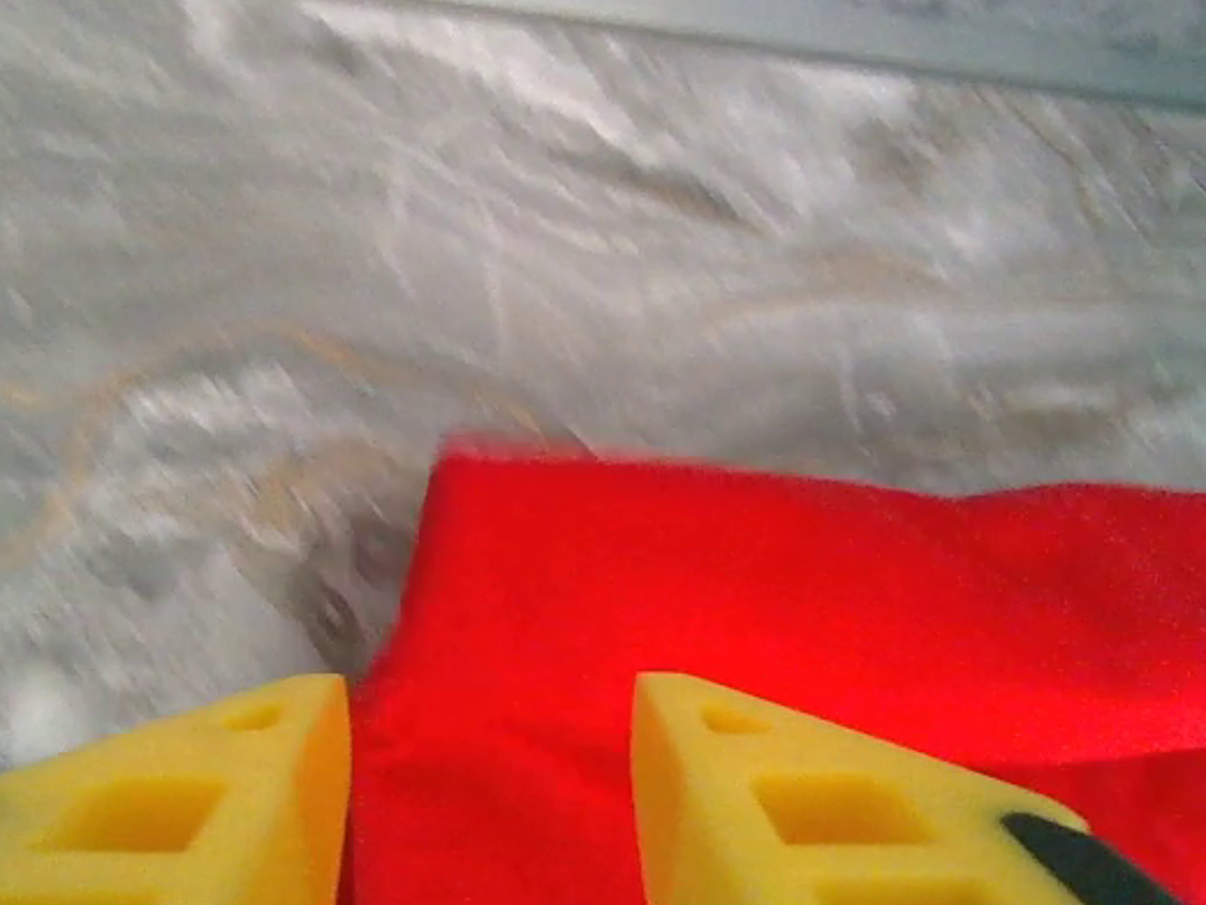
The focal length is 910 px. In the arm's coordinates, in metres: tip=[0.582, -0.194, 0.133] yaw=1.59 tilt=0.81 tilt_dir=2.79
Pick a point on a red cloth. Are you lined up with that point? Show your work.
Red cloth: at (473, 850)
Spot straight below the gripper: (311, 695)
Offset right in the picture ≈ 0.031 m
Offset up in the picture ≈ -0.030 m
Picture right, in the arm's axes = (cos(yaw), sin(yaw)) = (cos(1.59), sin(1.59)) = (-0.019, 1.000)
Picture up, in the arm's axes = (-sin(yaw), cos(yaw)) = (-1.000, -0.019)
Move = offset right * picture right + offset up * picture up = 0.031 * (-0.019, 1.000) + (-0.030) * (-1.000, -0.019) = (0.029, 0.032) m
Target = tip + move = (0.582, -0.194) + (0.029, 0.032) = (0.611, -0.162) m
Length of the move = sqrt(0.029^2 + 0.032^2) = 0.043 m
Lined up (within 0.02 m)? 0.043 >= 0.02, so no
